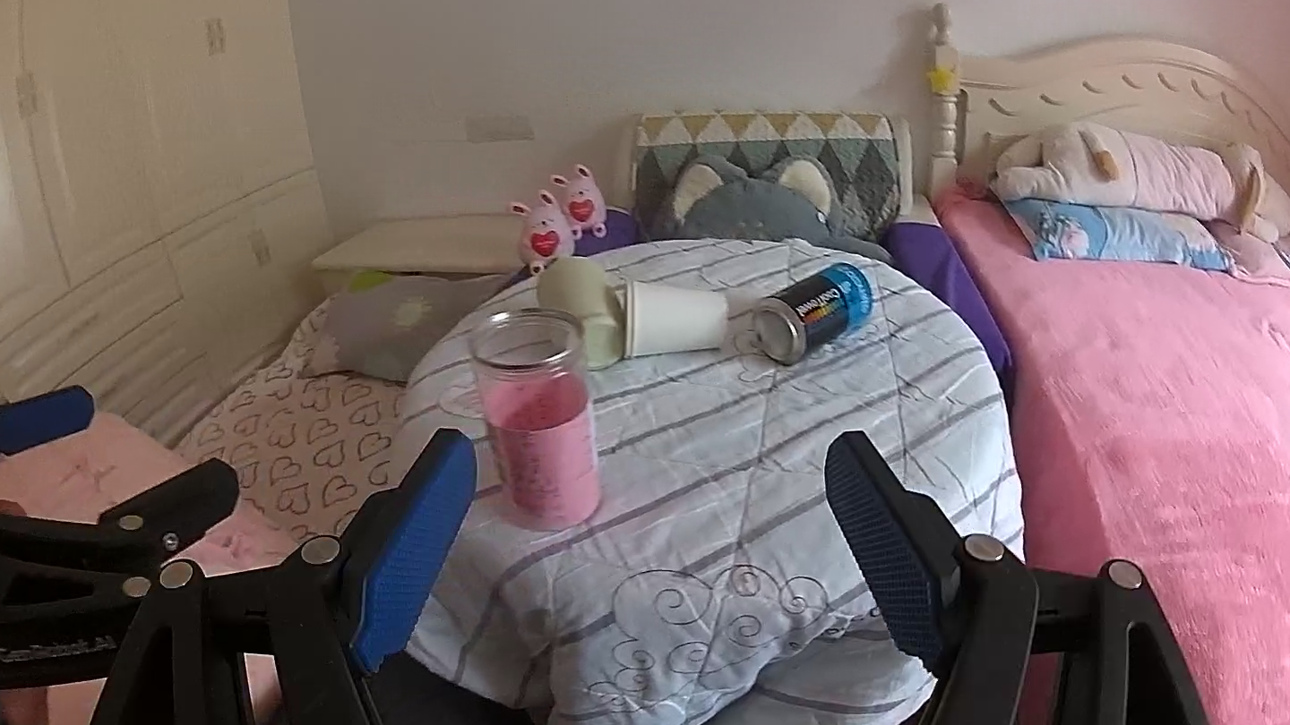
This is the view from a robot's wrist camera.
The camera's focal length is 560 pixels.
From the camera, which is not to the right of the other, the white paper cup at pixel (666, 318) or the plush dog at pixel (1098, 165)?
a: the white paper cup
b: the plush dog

a

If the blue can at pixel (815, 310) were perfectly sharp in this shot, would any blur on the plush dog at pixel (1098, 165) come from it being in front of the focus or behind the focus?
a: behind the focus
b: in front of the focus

a

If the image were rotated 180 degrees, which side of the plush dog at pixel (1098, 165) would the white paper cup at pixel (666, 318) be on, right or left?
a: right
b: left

a

